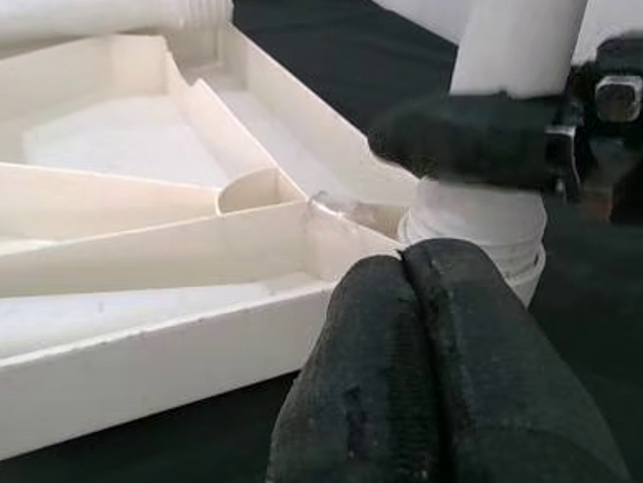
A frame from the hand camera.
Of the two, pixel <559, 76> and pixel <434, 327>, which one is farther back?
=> pixel <559, 76>
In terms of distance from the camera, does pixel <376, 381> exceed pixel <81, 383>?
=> no
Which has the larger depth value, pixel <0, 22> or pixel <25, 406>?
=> pixel <0, 22>
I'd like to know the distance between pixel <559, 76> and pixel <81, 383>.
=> 17.3 cm
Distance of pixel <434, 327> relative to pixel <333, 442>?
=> 1.8 cm
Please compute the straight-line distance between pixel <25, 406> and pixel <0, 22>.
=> 25.1 cm
